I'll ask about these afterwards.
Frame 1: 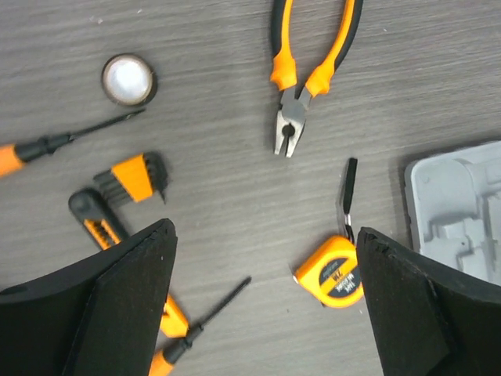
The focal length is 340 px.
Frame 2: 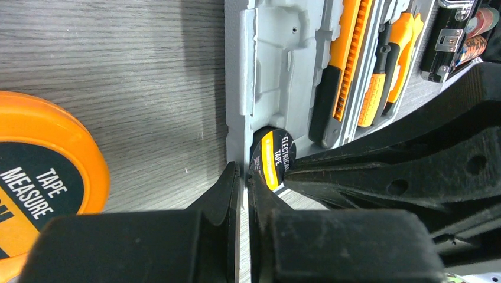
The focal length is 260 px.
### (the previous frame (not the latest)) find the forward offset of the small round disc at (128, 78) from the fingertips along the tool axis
6.4 in

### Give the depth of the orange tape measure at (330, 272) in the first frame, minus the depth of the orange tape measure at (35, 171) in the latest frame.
9.0 in

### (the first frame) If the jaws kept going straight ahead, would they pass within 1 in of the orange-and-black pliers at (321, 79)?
No

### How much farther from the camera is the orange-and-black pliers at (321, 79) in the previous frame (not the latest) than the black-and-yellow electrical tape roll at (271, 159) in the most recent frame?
4.5 in

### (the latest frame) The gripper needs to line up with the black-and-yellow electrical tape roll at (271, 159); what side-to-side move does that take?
Right 0.7 in

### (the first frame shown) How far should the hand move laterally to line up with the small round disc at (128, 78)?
Left 4.4 in

